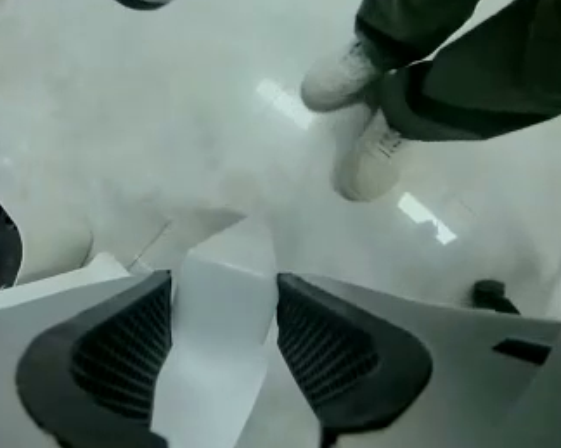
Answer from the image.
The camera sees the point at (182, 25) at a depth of 45 centimeters.
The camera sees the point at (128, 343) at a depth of 8 centimeters.
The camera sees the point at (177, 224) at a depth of 48 centimeters.
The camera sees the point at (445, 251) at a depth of 51 centimeters.
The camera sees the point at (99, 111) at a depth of 45 centimeters.
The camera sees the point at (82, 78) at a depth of 44 centimeters.
